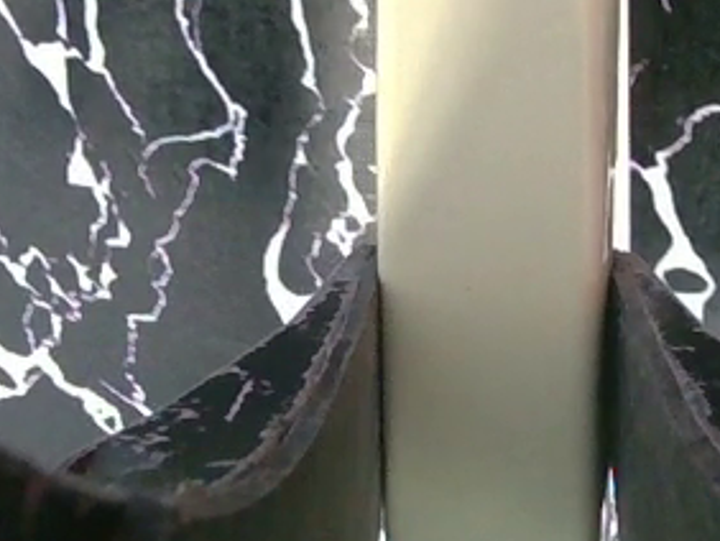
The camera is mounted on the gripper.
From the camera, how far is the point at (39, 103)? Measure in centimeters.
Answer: 19cm
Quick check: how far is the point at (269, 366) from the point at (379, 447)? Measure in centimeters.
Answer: 3cm
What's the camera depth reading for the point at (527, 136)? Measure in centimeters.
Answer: 11cm
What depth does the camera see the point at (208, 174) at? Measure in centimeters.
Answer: 18cm
